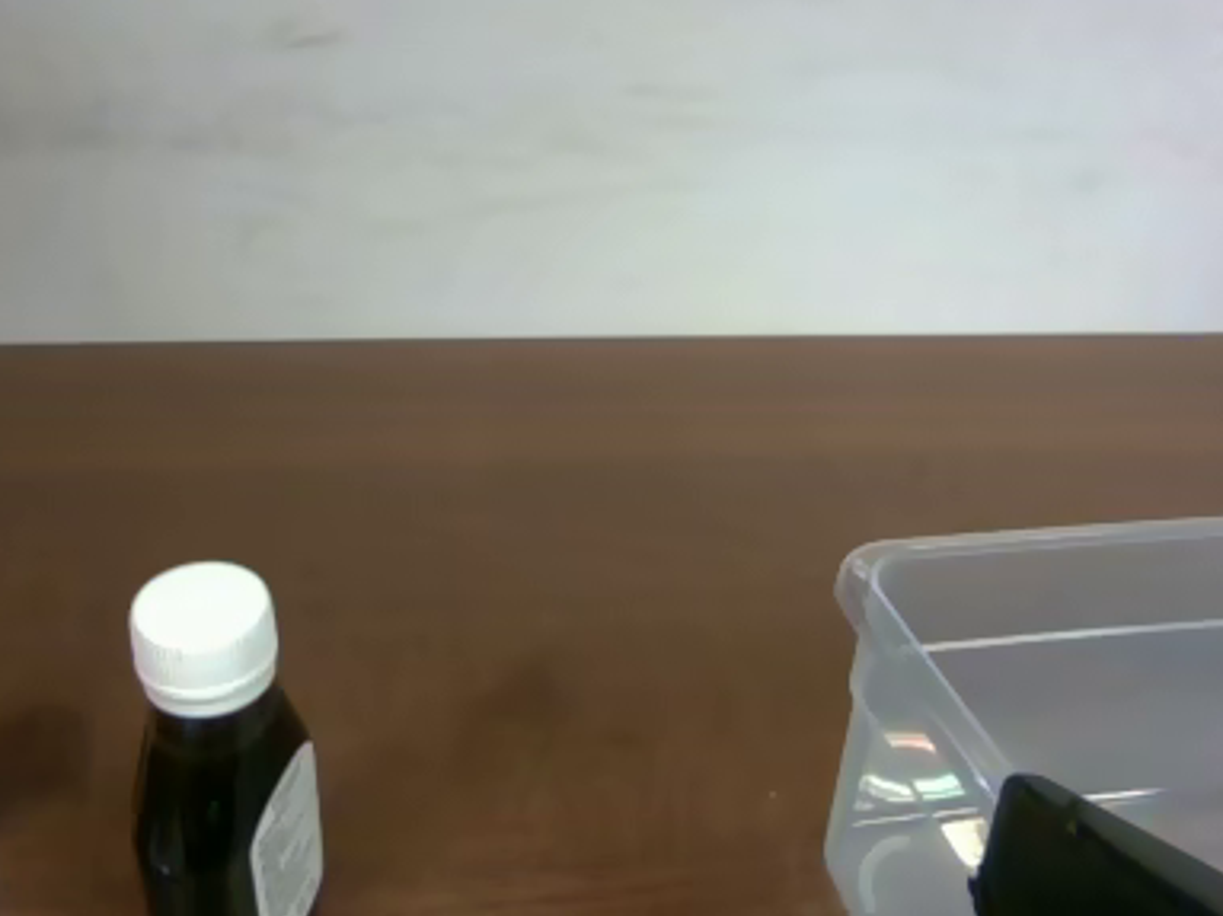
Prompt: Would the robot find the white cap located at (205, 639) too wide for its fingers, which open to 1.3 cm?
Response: yes

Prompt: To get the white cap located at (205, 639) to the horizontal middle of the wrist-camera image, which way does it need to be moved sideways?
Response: right

